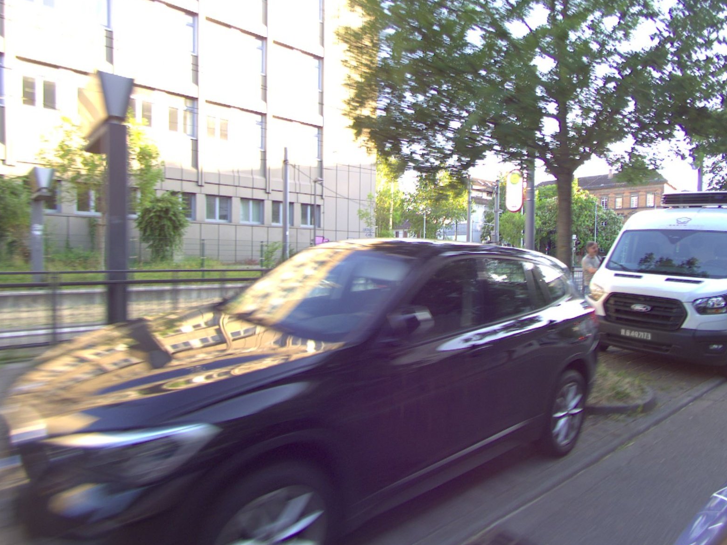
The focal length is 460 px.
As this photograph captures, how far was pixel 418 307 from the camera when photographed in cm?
346

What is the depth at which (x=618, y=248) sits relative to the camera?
25.2 feet

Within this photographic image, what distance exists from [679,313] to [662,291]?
12.9 inches

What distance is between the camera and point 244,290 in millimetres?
3315

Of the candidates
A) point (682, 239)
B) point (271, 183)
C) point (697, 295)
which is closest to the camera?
point (697, 295)

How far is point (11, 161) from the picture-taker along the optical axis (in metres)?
20.8

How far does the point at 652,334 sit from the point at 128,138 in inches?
293

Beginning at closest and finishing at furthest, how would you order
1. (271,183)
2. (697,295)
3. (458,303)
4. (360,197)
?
(458,303) < (697,295) < (271,183) < (360,197)

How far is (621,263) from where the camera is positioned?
7.26 metres

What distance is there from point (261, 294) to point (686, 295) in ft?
18.8

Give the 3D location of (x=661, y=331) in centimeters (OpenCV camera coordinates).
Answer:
(392, 75, 619)

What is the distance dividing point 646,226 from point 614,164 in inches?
79.1

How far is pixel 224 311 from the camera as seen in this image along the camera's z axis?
3031 mm

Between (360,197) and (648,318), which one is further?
(360,197)

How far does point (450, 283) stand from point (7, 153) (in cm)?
2475

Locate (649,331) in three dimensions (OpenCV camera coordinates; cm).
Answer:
(385, 76, 634)

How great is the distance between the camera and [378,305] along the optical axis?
3.74 m

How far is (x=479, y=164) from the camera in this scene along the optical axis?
711 cm

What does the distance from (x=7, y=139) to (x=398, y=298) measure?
24346 mm

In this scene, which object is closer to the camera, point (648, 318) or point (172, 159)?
point (648, 318)

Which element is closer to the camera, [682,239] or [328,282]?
[328,282]

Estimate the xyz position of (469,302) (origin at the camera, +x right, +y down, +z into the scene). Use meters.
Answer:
(0.69, 0.19, 3.07)

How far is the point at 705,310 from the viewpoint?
6038 millimetres
